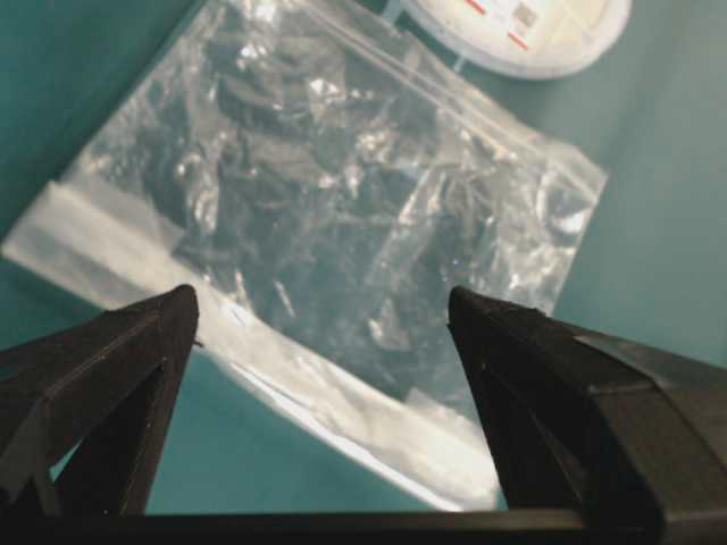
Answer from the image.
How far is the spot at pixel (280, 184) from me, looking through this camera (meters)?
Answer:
0.331 m.
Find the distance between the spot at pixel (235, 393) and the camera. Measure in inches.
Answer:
11.7 in.
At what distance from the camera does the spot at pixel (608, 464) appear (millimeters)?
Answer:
81 mm.
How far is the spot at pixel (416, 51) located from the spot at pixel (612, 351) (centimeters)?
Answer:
30.8 cm.
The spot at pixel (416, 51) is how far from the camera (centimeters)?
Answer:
38.2 cm.
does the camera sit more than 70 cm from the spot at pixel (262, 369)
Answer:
No.
